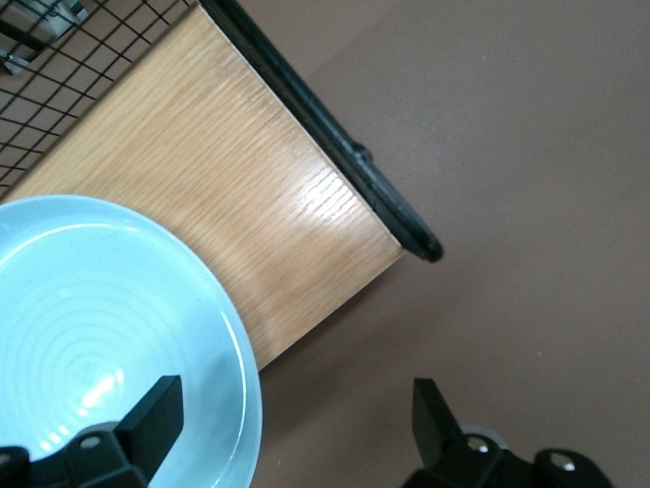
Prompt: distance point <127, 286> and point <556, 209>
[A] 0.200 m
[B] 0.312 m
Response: B

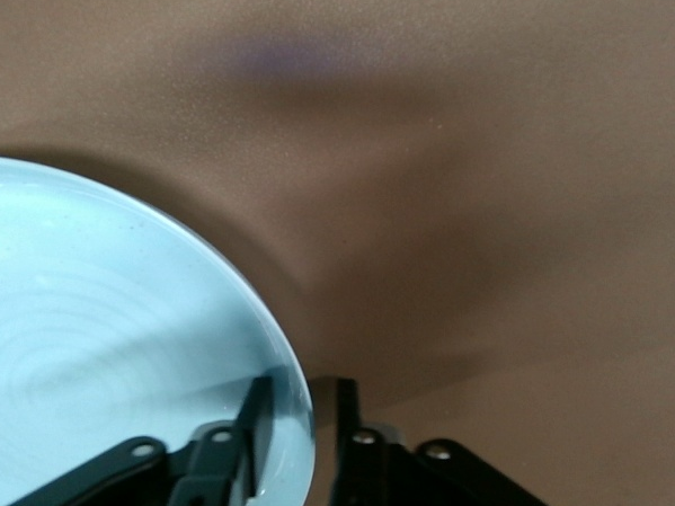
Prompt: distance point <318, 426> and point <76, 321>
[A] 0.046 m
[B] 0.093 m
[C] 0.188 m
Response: B

